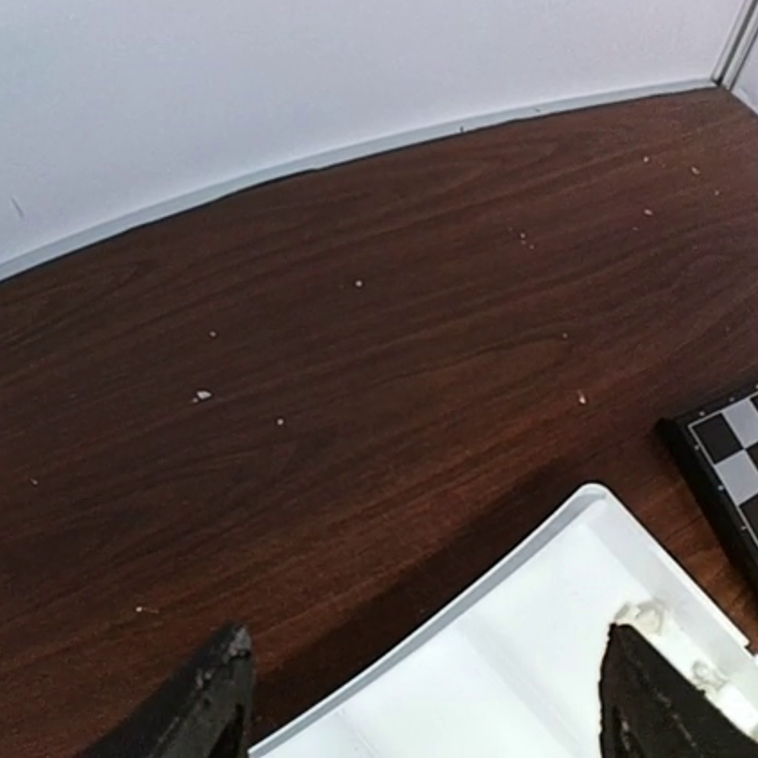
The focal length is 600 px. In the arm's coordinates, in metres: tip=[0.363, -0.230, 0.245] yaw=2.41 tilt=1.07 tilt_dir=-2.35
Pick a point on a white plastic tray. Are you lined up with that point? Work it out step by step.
White plastic tray: pixel (497, 678)
Going straight down, the gripper lands at: (386, 709)
Gap right in the image: about 0.059 m
Gap up in the image: about 0.018 m
Image right, in the arm's axes = (cos(yaw), sin(yaw)) = (cos(2.41), sin(2.41)) = (-0.744, 0.668)
Image up, in the arm's axes = (-sin(yaw), cos(yaw)) = (-0.668, -0.744)
Move = gap right * image right + gap up * image up = 0.059 * (-0.744, 0.668) + 0.018 * (-0.668, -0.744) = (-0.056, 0.026) m
Goal = tip + move = (0.363, -0.230) + (-0.056, 0.026) = (0.307, -0.204) m
Distance to move = sqrt((-0.056)^2 + 0.026^2) = 0.062 m
Lined up (within 0.02 m)? 0.062 >= 0.02, so no
